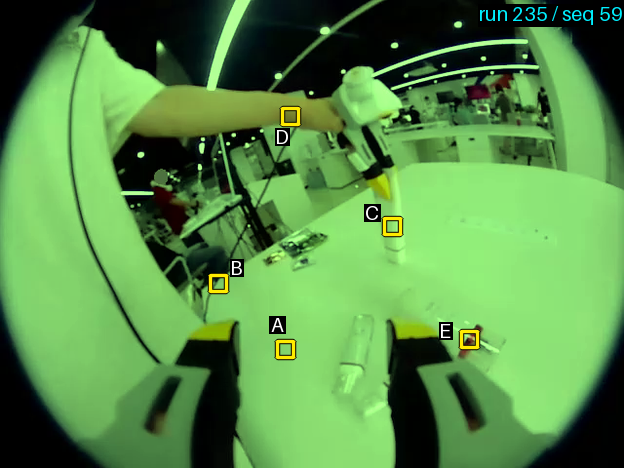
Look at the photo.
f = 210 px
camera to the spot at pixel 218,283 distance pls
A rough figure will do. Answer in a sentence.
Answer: The distance between the camera and the spot at pixel 218,283 comes out to 57 cm.
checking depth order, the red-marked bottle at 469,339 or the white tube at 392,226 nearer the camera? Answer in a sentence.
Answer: The red-marked bottle at 469,339 and the white tube at 392,226 differ in depth, and the closer of them is the red-marked bottle.
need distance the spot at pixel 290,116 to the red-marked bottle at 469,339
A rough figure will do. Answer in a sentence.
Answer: The direct distance between the spot at pixel 290,116 and the red-marked bottle at 469,339 works out to 36 cm.
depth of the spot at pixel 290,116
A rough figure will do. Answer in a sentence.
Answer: Relative to the camera, the spot at pixel 290,116 sits at a depth of 26 cm.
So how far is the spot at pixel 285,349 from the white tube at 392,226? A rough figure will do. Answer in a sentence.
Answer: The distance of the spot at pixel 285,349 from the white tube at 392,226 is about 27 cm.
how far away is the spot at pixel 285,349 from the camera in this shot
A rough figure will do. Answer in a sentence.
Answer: The depth of the spot at pixel 285,349 is 28 cm.
